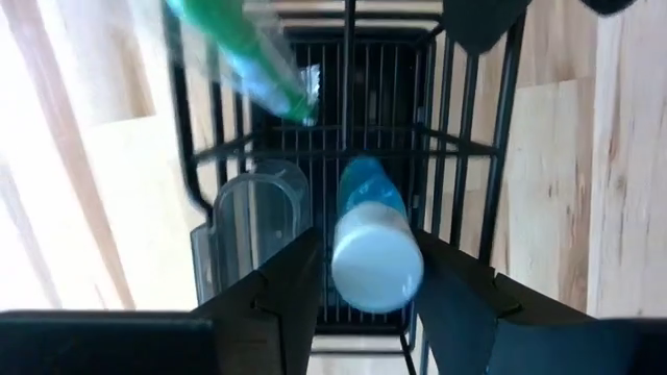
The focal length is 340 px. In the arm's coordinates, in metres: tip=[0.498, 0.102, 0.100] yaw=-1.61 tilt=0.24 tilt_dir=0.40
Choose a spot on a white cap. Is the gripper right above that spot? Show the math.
White cap: pixel (377, 269)
Spot straight below the gripper: (367, 249)
Gap right in the picture ≈ 0.003 m
Gap up in the picture ≈ 0.005 m, after correcting for the viewing angle (in raw pixels, the point is below the landing spot)
Picture right, in the arm's axes = (cos(yaw), sin(yaw)) = (cos(-1.61), sin(-1.61)) = (-0.039, -0.999)
Picture up, in the arm's axes = (-sin(yaw), cos(yaw)) = (0.999, -0.039)
Move = gap right · picture right + gap up · picture up = 0.003 · (-0.039, -0.999) + 0.005 · (0.999, -0.039) = (0.005, -0.003) m
Target = tip + move = (0.498, 0.102) + (0.005, -0.003) = (0.503, 0.099) m
Length of the move = √(0.005² + (-0.003)²) = 0.006 m
Lined up (within 0.02 m)? 0.006 < 0.02, so yes
